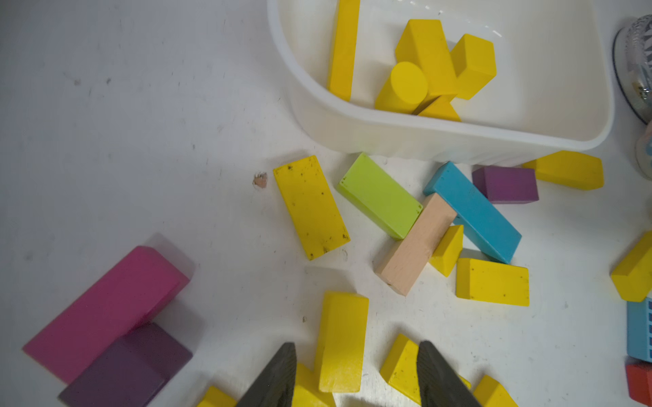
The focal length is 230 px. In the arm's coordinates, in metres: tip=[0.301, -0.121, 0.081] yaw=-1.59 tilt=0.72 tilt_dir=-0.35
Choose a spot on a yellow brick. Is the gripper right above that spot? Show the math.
Yellow brick: at (342, 337)
Where the gripper would land: (316, 313)
Gap right in the picture ≈ 0.015 m
Gap up in the picture ≈ -0.013 m
Picture right, in the arm's axes = (cos(yaw), sin(yaw)) = (cos(-1.59), sin(-1.59)) = (-0.019, -1.000)
Picture up, in the arm's axes = (-sin(yaw), cos(yaw)) = (1.000, -0.019)
Move = gap right × picture right + gap up × picture up = 0.015 × (-0.019, -1.000) + (-0.013) × (1.000, -0.019) = (-0.013, -0.015) m
New position = tip + move = (0.301, -0.121) + (-0.013, -0.015) = (0.288, -0.136) m
Distance to move = √((-0.013)² + (-0.015)²) = 0.01985 m
Lined up (within 0.02 m)? 0.01985 < 0.02, so yes
